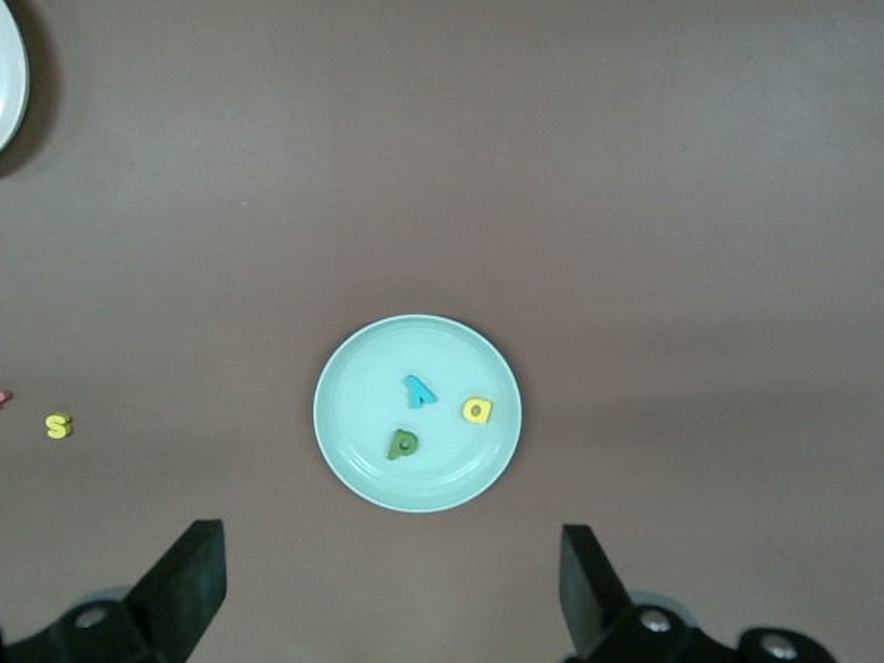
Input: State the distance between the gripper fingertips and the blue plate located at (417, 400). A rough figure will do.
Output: 0.40 m
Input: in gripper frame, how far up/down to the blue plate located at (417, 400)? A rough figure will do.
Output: 0.06 m down
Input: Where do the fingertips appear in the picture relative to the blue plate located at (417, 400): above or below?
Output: below
